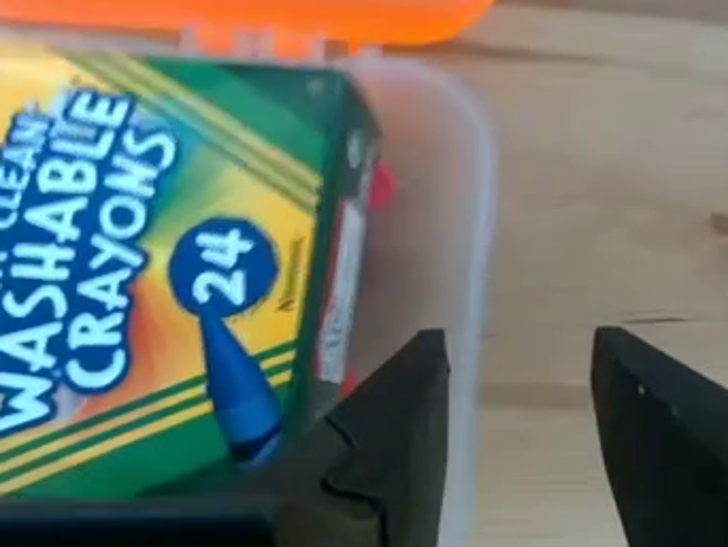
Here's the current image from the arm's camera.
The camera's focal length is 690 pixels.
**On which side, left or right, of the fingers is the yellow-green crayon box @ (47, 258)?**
I'd say left.

